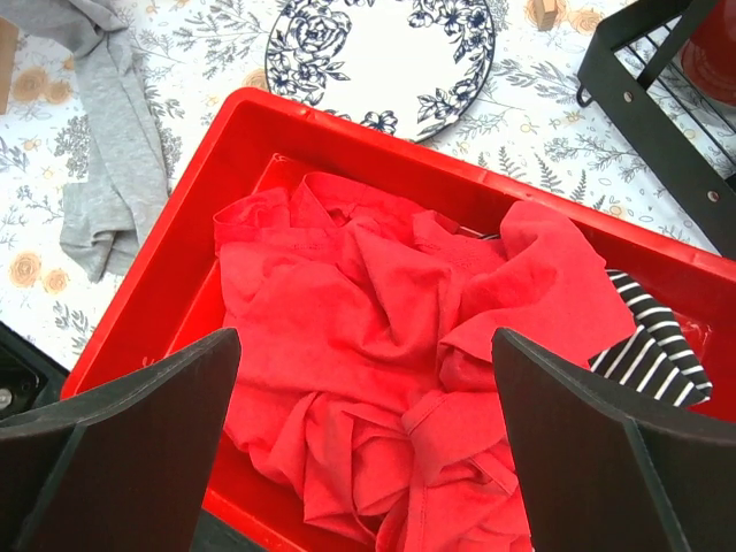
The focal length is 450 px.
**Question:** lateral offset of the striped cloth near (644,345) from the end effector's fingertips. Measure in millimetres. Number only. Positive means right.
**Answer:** 158

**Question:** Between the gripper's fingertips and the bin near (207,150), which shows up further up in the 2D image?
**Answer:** the bin near (207,150)

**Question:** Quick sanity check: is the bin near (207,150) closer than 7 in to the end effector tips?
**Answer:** nope

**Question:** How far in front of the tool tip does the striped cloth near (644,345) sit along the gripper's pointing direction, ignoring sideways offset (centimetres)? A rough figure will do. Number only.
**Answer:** 5

